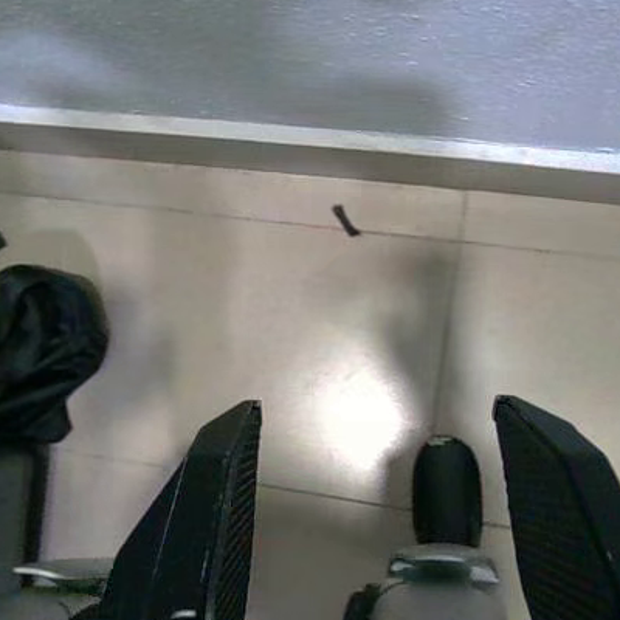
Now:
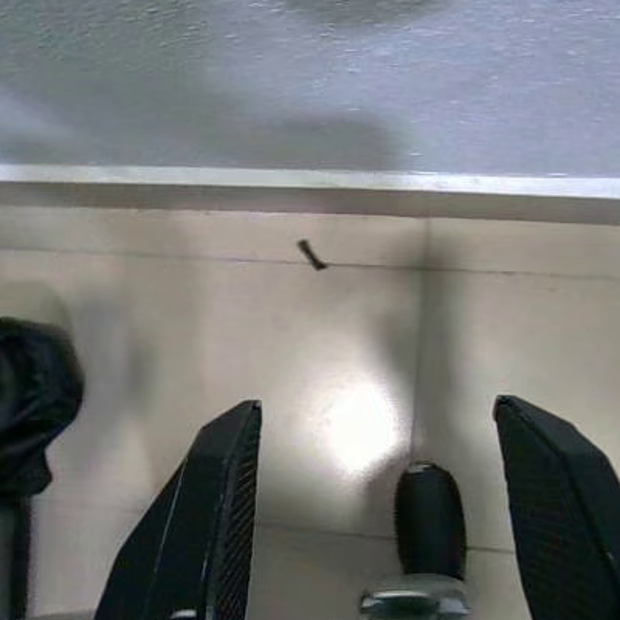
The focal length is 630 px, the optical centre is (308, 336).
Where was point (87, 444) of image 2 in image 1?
[108, 396]
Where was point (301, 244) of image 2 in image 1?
[336, 208]
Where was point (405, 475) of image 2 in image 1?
[425, 447]
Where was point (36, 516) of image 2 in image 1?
[54, 464]
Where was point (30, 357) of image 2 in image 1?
[57, 305]
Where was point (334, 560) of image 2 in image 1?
[348, 527]
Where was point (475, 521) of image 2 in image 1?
[492, 497]
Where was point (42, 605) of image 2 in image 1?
[57, 549]
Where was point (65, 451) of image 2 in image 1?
[87, 402]
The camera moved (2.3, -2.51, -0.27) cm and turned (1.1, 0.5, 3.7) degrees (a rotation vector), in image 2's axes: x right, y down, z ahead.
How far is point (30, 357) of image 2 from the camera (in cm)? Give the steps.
Same point in image 1: (57, 305)
Lens distortion: small
With the camera's turn undone = (57, 305) rotated by (-1.1, -0.5, -3.7) degrees = (50, 334)
Disparity in y = 334 - 357 = -23 px
Pixels from centre = 334 - 336 = -2 px
Depth = (focal length * move down - pixels from centre * move ahead) / disparity = (630 * (-2.51) - (-2) * (-0.27)) / (-23) = (-1581.3 - 0.54) / (-23) = -1581.84 / (-23) = 68.8 cm
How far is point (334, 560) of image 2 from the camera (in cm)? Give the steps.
Same point in image 1: (348, 527)
Lens distortion: small
With the camera's turn undone = (348, 527) rotated by (-1.1, -0.5, -3.7) degrees = (355, 537)
Disparity in y = 537 - 560 = -23 px
Pixels from centre = 537 - 336 = 201 px
Depth = (focal length * move down - pixels from centre * move ahead) / disparity = (630 * (-2.51) - 201 * (-0.27)) / (-23) = (-1581.3 - (-54.27)) / (-23) = -1527.03 / (-23) = 66.4 cm
